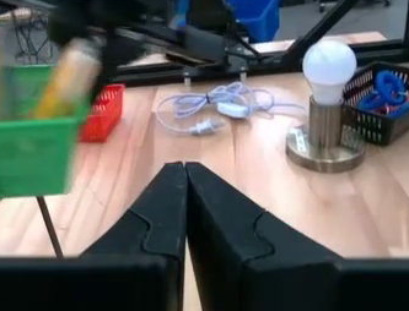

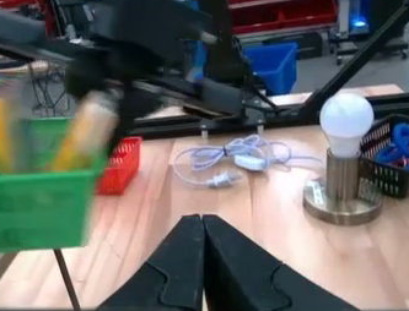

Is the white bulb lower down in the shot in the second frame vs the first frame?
yes

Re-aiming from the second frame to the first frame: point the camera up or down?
down

